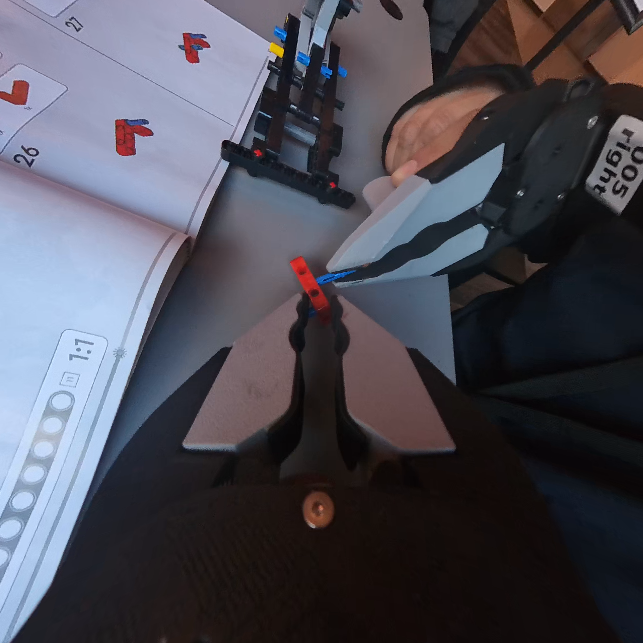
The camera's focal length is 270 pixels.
Input: In this photo, does the red beam located at (x=309, y=285) lie less than 320 mm from the point the shot was taken from? Answer yes or no.
Output: Yes.
Input: From the viewpoint of this shot, is the grey tabletop located at (x=264, y=222) under 300 mm away? Answer yes or no.
Output: Yes.
Input: Camera-to-point at (x=490, y=371) range (mm)? Just the number.
Output: 271
Input: does the camera sit more than 110 mm from the point at (x=136, y=99)
Answer yes or no.
Output: Yes.
Input: From this vantage point, how far off is the point at (x=388, y=212) (mm)? Just the number.
Output: 135
